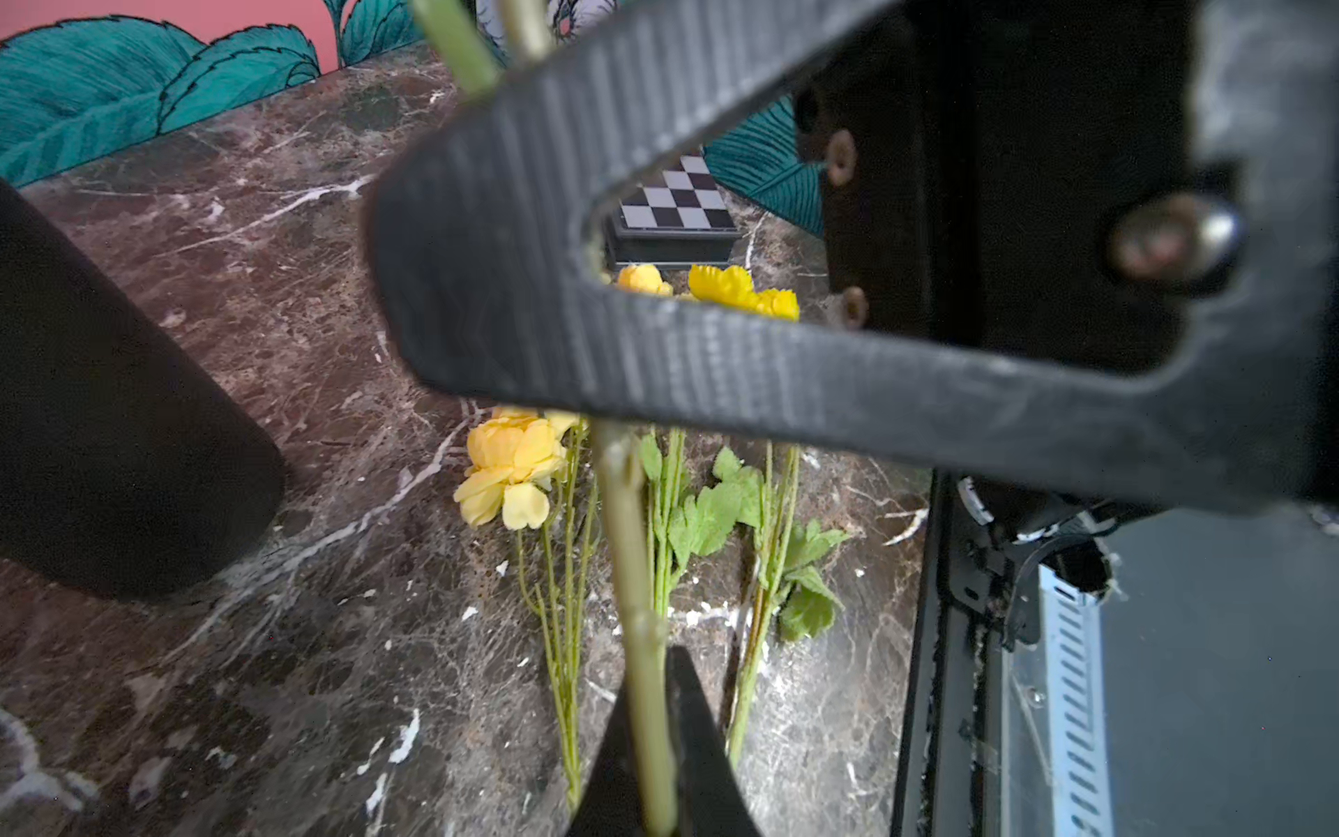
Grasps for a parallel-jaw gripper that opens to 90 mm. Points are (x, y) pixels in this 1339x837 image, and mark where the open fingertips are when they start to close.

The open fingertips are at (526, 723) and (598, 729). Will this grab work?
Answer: Yes

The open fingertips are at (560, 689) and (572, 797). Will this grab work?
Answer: No

